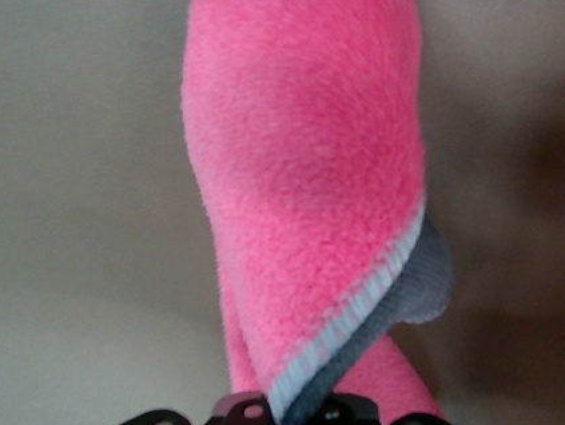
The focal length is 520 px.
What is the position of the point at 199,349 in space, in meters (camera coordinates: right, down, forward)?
(-0.034, 0.057, 0.224)

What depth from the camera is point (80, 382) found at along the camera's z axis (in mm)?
243

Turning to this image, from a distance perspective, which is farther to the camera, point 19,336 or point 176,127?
point 19,336

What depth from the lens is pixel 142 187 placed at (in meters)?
0.198

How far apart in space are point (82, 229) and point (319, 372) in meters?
0.126

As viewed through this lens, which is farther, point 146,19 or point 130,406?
point 130,406

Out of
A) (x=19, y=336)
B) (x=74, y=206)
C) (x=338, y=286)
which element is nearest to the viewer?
(x=338, y=286)

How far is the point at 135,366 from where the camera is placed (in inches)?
9.20

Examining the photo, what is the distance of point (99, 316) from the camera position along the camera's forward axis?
226mm

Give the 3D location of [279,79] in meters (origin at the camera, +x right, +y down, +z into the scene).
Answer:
(-0.001, -0.037, 0.143)

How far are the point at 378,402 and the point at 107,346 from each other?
4.70 inches

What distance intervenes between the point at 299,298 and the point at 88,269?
12.1 cm

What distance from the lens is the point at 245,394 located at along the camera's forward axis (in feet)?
0.419

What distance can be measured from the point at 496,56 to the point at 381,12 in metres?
0.042

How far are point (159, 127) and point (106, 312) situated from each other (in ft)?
0.280

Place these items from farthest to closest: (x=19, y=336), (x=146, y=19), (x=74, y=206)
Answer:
(x=19, y=336) > (x=74, y=206) > (x=146, y=19)

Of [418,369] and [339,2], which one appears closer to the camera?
[339,2]

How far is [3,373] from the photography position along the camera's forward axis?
0.248 m

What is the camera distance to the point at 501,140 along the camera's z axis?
166 millimetres

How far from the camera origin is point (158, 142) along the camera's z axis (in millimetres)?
189

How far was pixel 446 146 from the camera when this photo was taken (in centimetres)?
17.1

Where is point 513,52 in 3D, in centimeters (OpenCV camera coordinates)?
(7.3, -5.1, 15.4)

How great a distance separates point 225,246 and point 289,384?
0.130ft
